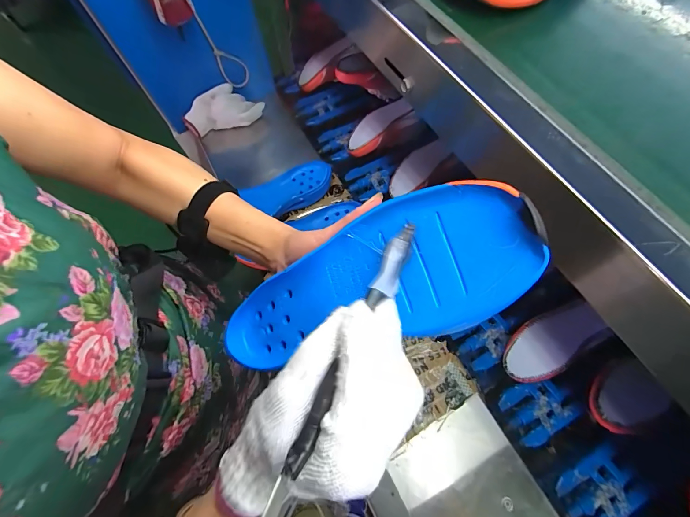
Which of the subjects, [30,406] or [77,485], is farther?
[77,485]

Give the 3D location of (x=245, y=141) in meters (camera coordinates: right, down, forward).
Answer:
(-0.259, -0.305, 0.859)

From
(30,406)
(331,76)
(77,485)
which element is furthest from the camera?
(331,76)

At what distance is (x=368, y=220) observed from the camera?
260 mm

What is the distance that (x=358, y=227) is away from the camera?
0.263 meters

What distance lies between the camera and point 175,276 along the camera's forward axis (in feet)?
1.342

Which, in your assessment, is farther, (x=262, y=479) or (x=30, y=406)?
(x=262, y=479)

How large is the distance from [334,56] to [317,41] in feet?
0.498

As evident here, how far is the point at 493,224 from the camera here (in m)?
0.203

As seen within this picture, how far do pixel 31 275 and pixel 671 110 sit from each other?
0.480 metres

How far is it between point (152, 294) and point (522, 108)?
0.402 meters

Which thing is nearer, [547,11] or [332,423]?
[332,423]

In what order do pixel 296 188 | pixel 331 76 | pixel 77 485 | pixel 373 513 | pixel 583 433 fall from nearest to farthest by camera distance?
pixel 77 485, pixel 373 513, pixel 296 188, pixel 331 76, pixel 583 433

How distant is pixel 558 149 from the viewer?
0.927 ft

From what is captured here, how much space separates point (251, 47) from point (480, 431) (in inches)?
37.21

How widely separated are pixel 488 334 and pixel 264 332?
1.547 feet

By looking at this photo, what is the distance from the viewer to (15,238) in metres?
0.168

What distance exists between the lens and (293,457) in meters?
0.174

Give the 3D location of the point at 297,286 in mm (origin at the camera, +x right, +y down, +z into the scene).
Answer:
(-42, 25, 295)

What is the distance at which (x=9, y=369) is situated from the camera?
0.160 m

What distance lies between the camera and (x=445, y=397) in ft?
1.829

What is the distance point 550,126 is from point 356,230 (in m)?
0.198

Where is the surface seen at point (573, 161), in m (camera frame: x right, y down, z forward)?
(0.192, -0.082, 0.277)
